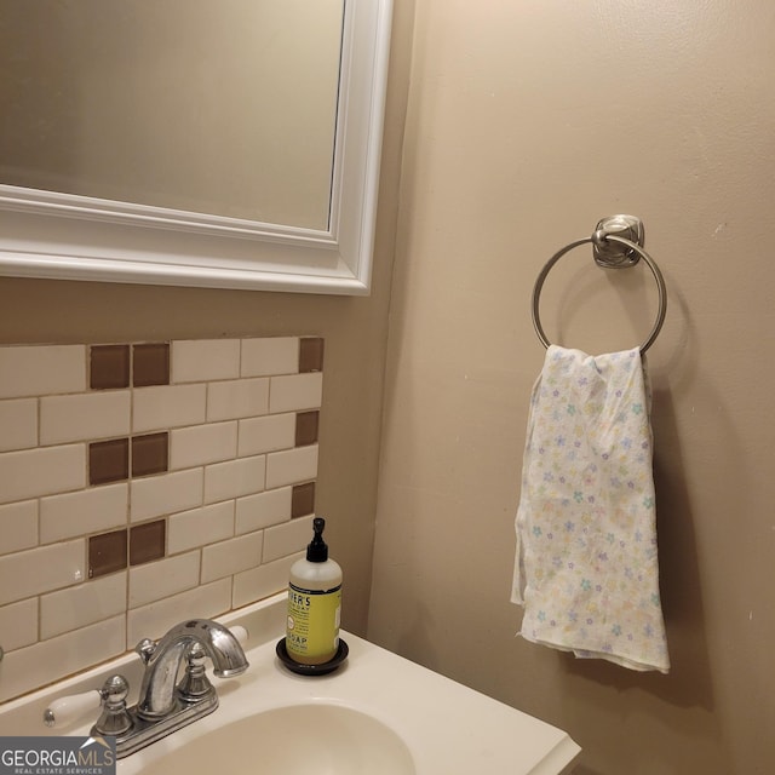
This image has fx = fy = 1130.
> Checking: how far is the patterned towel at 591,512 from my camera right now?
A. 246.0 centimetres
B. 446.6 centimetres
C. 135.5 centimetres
C. 135.5 centimetres
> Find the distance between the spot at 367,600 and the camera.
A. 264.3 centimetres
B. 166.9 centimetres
B. 166.9 centimetres
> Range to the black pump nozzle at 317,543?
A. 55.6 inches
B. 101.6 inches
A. 55.6 inches
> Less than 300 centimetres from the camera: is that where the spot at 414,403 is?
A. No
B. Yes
B. Yes
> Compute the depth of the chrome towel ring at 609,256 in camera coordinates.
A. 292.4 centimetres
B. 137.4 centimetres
B. 137.4 centimetres
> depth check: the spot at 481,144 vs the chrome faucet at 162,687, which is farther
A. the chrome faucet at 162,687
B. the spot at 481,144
B. the spot at 481,144
